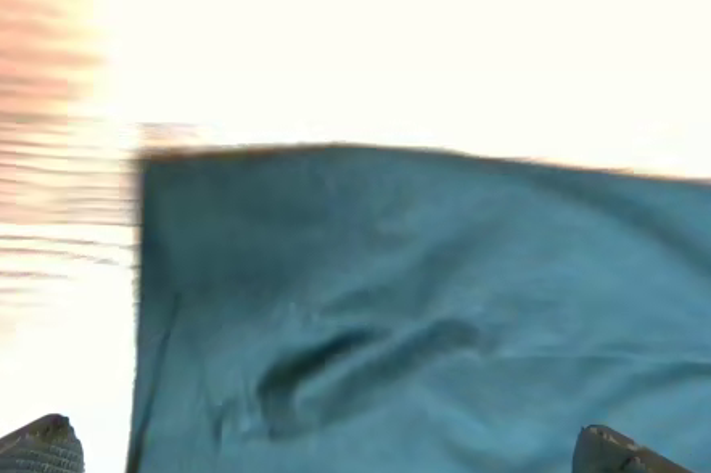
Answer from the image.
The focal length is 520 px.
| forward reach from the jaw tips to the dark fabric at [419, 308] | 139 millimetres |
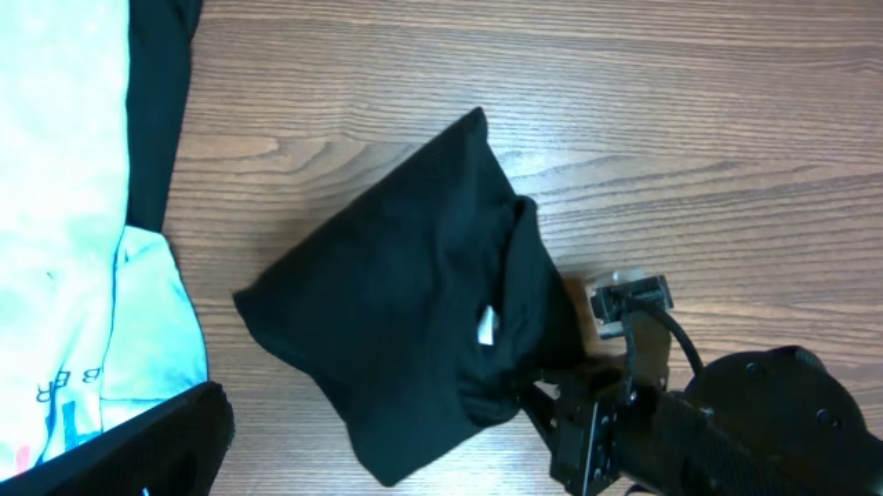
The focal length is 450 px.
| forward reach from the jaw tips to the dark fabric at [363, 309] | 193 millimetres |
